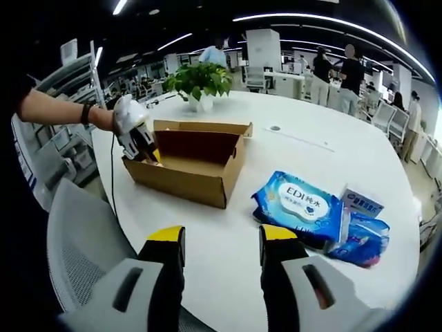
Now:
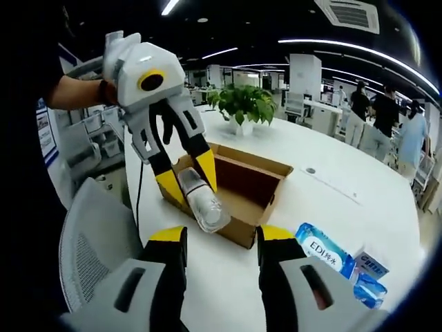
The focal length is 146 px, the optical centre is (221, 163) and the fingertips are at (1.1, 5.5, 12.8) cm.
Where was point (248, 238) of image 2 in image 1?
[218, 195]
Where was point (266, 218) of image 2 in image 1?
[234, 173]
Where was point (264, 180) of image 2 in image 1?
[224, 140]
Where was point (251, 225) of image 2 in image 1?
[214, 177]
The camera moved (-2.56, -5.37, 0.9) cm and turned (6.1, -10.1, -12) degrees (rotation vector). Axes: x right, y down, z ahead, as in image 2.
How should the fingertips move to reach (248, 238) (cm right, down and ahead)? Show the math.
In image 1: (218, 195)
Lens distortion: too large to triangulate
Estimated depth ≈ 24.1 cm
Right of the camera ≈ 5.0 cm
Down from the camera ≈ 13.8 cm
Offset = (right, down, depth) - fingertips = (5.0, 13.8, 24.1) - (1.1, 5.5, 12.8) = (3.9, 8.3, 11.3) cm
Between the fingers? no
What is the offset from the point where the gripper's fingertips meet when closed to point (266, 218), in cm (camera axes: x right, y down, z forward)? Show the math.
In image 1: (234, 173)
Lens distortion: too large to triangulate
Estimated depth ≈ 27.9 cm
Right of the camera ≈ 9.3 cm
Down from the camera ≈ 11.4 cm
Offset = (right, down, depth) - fingertips = (9.3, 11.4, 27.9) - (1.1, 5.5, 12.8) = (8.2, 5.9, 15.1) cm
Between the fingers? no
